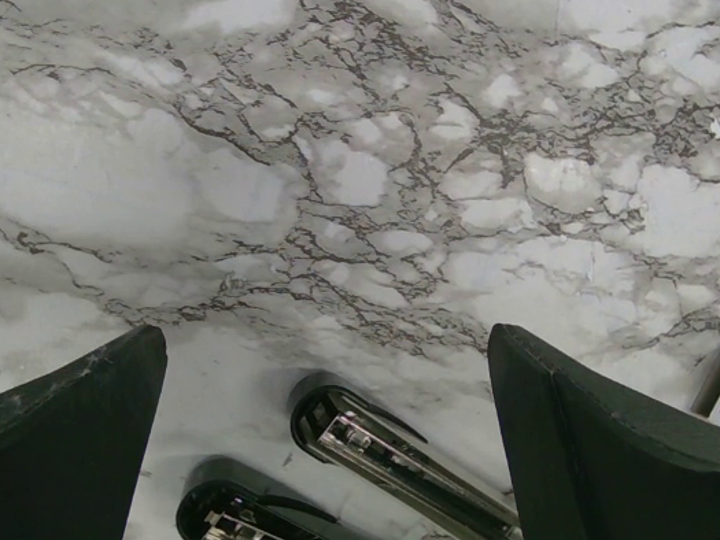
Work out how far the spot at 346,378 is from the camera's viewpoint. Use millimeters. Approximately 244 mm
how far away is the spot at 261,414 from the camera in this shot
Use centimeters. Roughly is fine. Approximately 24 cm
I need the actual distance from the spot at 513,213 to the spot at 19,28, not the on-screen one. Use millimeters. Approximately 193 mm
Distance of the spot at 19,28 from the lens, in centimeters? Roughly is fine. Approximately 19 cm
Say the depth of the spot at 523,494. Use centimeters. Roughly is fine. Approximately 12 cm
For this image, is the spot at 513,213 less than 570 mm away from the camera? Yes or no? Yes
